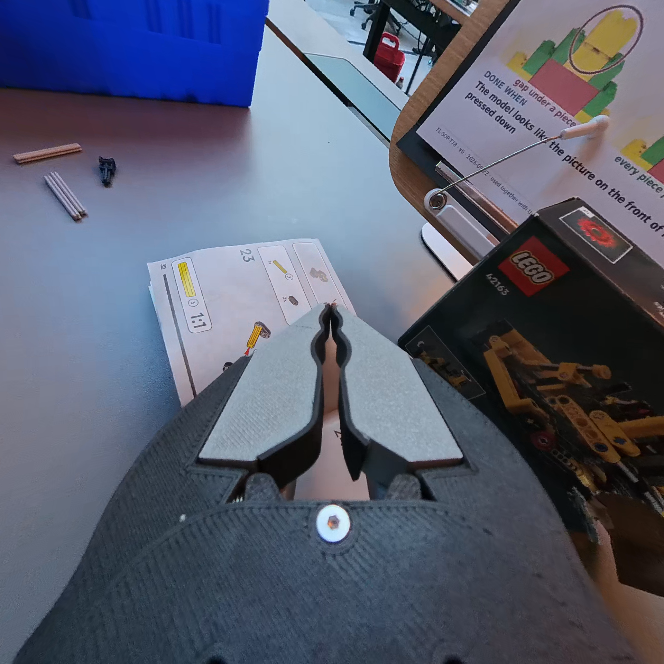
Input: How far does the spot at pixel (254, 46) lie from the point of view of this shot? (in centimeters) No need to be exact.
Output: It's 26 centimeters away.
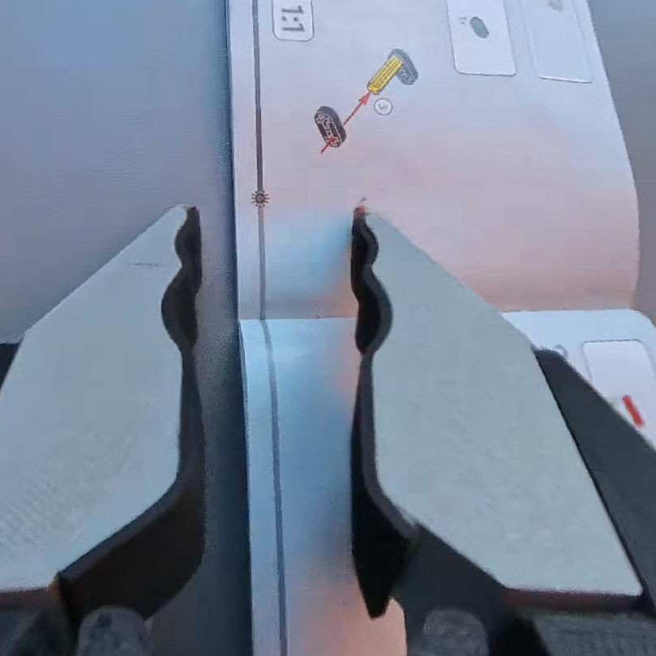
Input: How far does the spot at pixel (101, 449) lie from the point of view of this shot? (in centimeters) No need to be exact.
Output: It's 8 centimeters away.
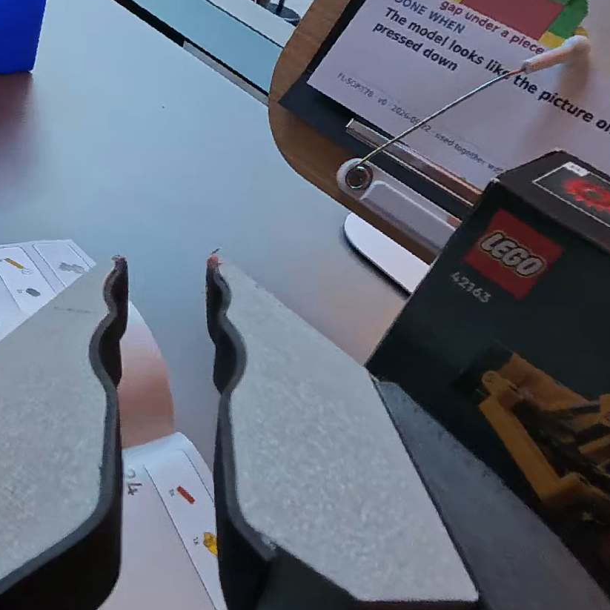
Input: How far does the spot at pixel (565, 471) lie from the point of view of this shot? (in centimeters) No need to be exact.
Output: It's 21 centimeters away.
